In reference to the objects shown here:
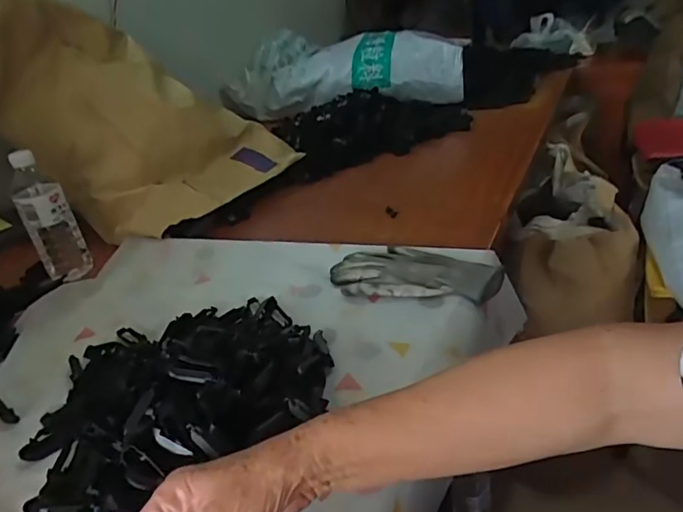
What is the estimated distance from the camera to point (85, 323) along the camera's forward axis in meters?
0.709

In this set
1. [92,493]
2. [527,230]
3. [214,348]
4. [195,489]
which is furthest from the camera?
[527,230]

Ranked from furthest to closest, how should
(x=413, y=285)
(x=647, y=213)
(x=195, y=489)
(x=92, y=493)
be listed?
(x=647, y=213) > (x=413, y=285) > (x=92, y=493) > (x=195, y=489)

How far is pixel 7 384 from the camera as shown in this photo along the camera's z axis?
2.006ft

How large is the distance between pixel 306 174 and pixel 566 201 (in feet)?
1.777

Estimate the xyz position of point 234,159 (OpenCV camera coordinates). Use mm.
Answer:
(-220, -198, 1061)

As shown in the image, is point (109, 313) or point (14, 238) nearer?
point (109, 313)

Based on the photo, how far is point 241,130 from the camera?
1.086 metres

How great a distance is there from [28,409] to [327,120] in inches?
32.91

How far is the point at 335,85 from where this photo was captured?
155.3 centimetres

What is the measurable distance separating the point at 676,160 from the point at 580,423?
4.354 ft

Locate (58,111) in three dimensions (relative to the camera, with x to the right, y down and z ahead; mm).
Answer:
(-522, -266, 949)

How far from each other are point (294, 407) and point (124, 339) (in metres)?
0.306

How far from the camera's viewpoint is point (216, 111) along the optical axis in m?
1.061

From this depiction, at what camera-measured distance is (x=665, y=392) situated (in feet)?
1.024

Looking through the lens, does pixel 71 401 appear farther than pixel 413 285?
No

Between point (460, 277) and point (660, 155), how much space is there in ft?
3.305

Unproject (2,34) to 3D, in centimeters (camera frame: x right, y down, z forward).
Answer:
(-61.2, -40.0, 92.9)

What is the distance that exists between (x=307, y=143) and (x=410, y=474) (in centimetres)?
90.7

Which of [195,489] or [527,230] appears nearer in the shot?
[195,489]

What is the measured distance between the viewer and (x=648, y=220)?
1.044 m

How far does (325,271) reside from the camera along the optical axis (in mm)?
720

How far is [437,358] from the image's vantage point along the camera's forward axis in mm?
567
